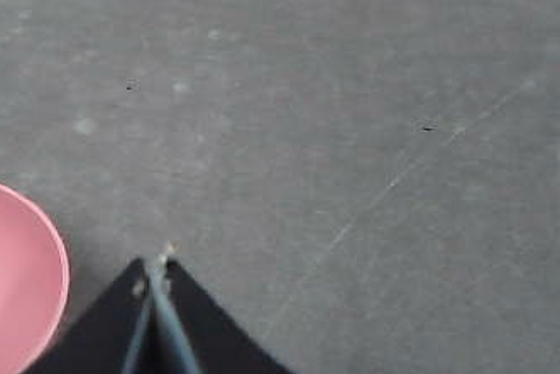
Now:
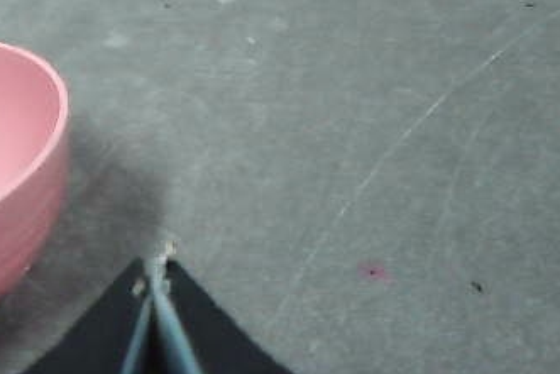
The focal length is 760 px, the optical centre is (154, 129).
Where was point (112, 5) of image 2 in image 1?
[79, 81]
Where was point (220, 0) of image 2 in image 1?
[175, 88]
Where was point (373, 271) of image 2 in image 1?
out of view
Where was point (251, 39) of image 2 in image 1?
[200, 138]
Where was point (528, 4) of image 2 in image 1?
[426, 127]
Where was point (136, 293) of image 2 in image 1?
on the gripper
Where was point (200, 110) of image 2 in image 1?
[156, 216]
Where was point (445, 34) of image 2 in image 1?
[358, 154]
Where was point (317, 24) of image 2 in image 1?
[256, 128]
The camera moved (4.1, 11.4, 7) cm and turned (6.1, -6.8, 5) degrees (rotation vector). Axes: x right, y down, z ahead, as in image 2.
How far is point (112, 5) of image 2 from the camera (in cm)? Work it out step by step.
In image 1: (79, 81)
Lens distortion: small
With the camera's turn undone = (79, 81) rotated by (-6.1, 6.8, -5) degrees = (169, 165)
Disparity in y = 165 - 5 = 160 px
Pixels from centre = 165 - 129 = 36 px
Depth = (focal length × move down - pixels from centre × move ahead) / disparity = (760 × 11.4 - 36 × 7) / 160 = (8664 - 252) / 160 = 8412 / 160 = 52.6 cm
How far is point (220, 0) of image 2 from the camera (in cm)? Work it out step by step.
In image 1: (175, 88)
Lens distortion: small
With the camera's turn undone = (175, 88) rotated by (-6.1, 6.8, -5) degrees = (266, 163)
Disparity in y = 163 - 0 = 163 px
Pixels from centre = 163 - 129 = 34 px
Depth = (focal length × move down - pixels from centre × move ahead) / disparity = (760 × 11.4 - 34 × 7) / 163 = (8664 - 238) / 163 = 8426 / 163 = 51.7 cm
